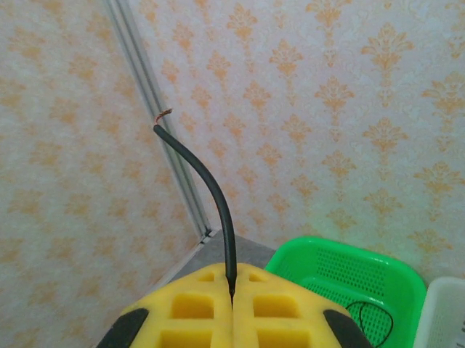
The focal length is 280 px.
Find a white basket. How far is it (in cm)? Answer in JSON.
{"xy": [441, 326], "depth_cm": 43.8}
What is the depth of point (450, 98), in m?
0.338
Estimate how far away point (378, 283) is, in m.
0.537
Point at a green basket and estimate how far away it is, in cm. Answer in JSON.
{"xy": [347, 275], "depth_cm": 57.3}
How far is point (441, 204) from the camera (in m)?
0.412
